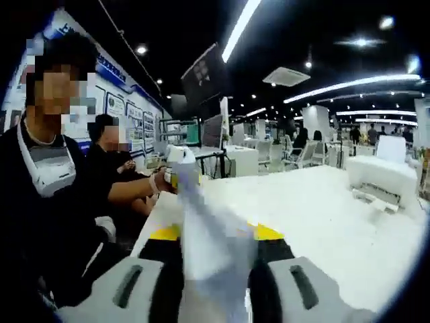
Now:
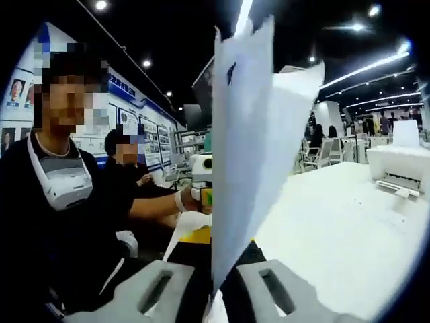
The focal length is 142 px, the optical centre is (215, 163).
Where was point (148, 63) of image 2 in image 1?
[144, 51]
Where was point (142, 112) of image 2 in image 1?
[130, 98]
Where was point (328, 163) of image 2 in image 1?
[309, 164]
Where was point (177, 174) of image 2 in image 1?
[158, 162]
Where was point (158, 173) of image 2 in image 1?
[140, 159]
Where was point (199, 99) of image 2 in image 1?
[187, 91]
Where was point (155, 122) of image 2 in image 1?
[142, 108]
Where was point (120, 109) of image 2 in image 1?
[108, 93]
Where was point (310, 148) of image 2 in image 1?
[294, 148]
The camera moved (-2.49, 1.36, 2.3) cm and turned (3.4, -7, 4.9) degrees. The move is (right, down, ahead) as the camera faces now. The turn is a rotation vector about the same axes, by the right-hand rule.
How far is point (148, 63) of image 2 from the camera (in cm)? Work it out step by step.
Match in image 1: (144, 51)
Lens distortion: too large to triangulate
Estimated depth: about 177.3 cm
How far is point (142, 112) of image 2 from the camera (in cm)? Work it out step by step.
Match in image 1: (130, 98)
Lens distortion: too large to triangulate
Estimated depth: about 264.4 cm
